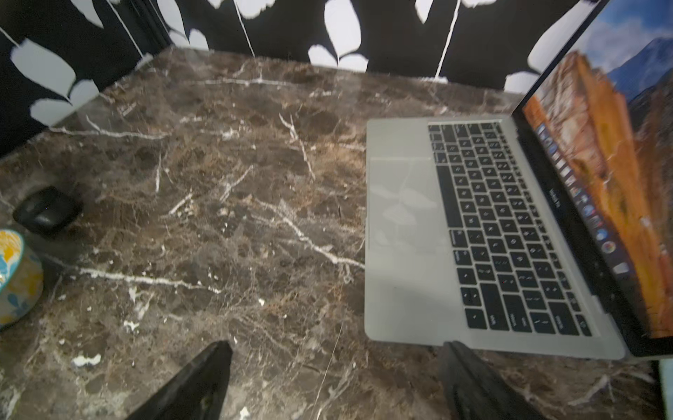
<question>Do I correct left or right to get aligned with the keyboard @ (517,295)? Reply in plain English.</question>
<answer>Compared with the jaws, the keyboard @ (517,295) is off to the right.</answer>
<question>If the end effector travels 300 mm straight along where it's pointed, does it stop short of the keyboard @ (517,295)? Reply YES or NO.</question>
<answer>NO.</answer>
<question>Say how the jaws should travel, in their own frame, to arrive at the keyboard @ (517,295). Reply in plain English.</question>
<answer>The fingertips will meet the keyboard @ (517,295) after a gripper-frame move of 176 mm to the right, 77 mm down and 110 mm forward.</answer>
